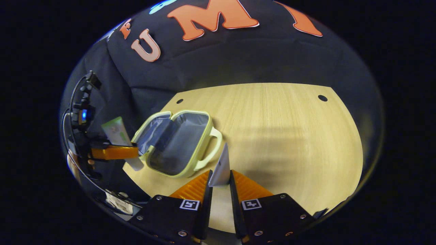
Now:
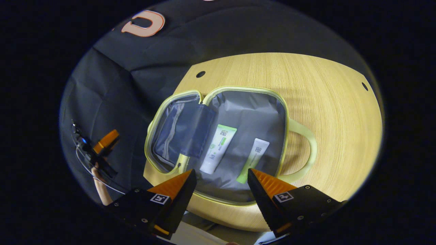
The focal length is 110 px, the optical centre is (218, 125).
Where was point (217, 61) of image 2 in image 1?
[193, 92]
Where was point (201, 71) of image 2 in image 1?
[181, 99]
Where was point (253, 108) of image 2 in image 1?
[200, 124]
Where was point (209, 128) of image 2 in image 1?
[172, 135]
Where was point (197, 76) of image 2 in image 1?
[177, 102]
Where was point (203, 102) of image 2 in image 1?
[171, 118]
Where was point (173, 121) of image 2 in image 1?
[153, 130]
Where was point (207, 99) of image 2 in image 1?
[174, 117]
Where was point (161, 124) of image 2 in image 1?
[145, 132]
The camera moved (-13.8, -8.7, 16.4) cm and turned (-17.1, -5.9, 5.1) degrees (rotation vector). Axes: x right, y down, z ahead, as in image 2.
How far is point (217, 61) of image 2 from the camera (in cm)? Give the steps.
In image 1: (193, 92)
Lens distortion: too large to triangulate
Depth by eye: about 49.7 cm
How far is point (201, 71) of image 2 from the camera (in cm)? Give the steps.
In image 1: (181, 99)
Lens distortion: too large to triangulate
Depth by eye: about 52.0 cm
